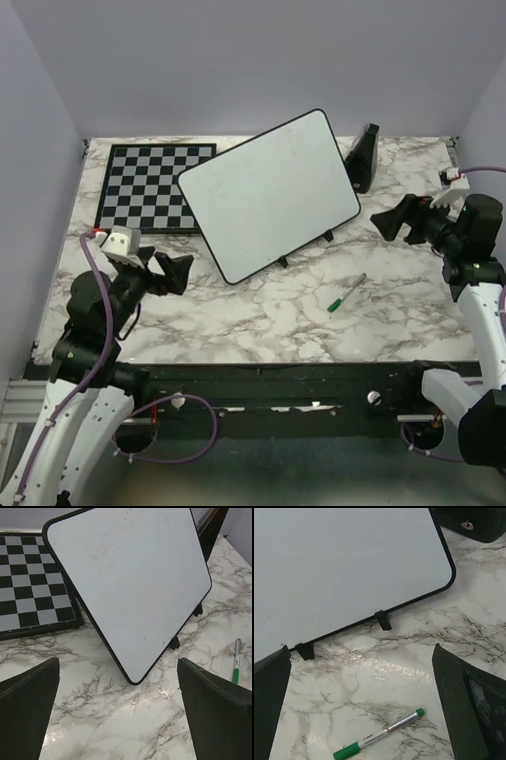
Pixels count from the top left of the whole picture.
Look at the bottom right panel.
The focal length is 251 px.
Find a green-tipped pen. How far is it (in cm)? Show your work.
Position in the image: (379, 734)
Edges: (334, 759), (424, 712)
Span in the image = sqrt((424 - 334)^2 + (759 - 712)^2) = 102 px
Real span: about 14.1 cm
Distance from the camera = focal length * real span / span in the image = 251 * 14.1 / 102 = 34.7 cm
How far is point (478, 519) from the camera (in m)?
0.34
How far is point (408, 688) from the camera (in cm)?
34.5
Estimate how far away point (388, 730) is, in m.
0.33
